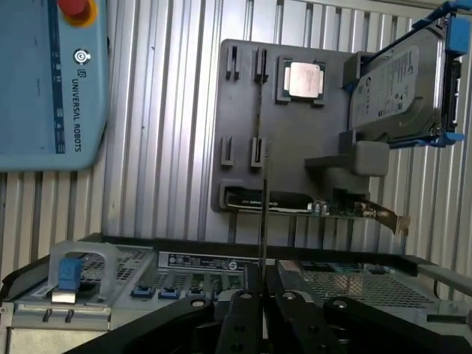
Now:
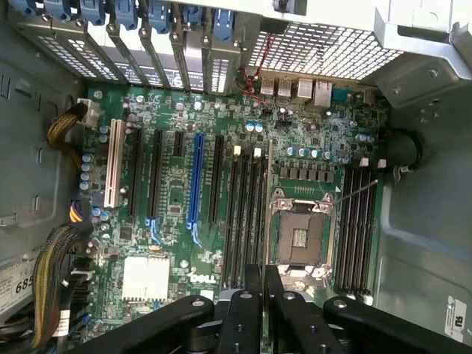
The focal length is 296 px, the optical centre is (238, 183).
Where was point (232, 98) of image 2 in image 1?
hidden
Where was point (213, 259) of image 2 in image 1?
out of view
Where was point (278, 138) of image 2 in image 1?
hidden
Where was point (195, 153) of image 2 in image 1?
hidden
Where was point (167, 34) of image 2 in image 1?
hidden
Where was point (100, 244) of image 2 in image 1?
out of view
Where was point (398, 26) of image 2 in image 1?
[426, 314]
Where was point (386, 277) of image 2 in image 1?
out of view
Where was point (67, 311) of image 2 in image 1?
out of view
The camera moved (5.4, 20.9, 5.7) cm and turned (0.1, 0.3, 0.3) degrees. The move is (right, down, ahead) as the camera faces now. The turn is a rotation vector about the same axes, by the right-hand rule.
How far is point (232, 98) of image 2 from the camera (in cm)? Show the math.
Match in image 1: hidden, so can't triangulate
Depth by eye ≈ 31.0 cm
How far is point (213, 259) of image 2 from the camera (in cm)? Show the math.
Match in image 1: out of view, so can't triangulate
Depth by eye ≈ 31.0 cm
